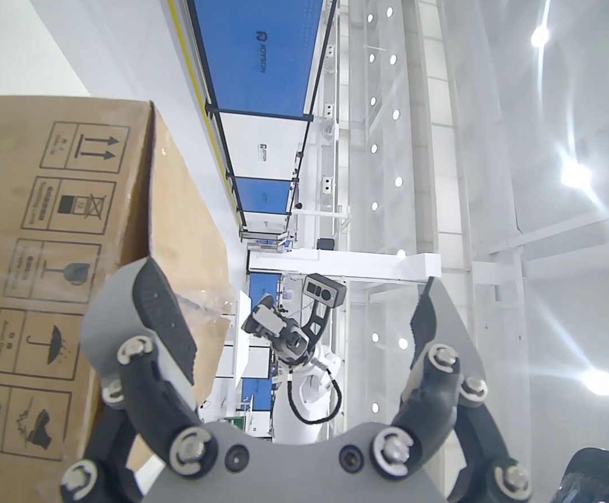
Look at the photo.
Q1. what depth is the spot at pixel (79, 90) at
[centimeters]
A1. About 30.5 centimeters from the camera.

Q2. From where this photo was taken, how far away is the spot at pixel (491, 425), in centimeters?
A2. About 6.9 centimeters from the camera.

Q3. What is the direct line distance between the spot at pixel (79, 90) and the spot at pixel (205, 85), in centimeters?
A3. It's about 278.9 centimeters.

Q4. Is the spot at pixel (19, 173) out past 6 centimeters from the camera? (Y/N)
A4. Y.

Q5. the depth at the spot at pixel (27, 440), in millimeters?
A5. 102 millimeters or so.

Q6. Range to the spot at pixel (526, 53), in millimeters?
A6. Around 4297 millimeters.

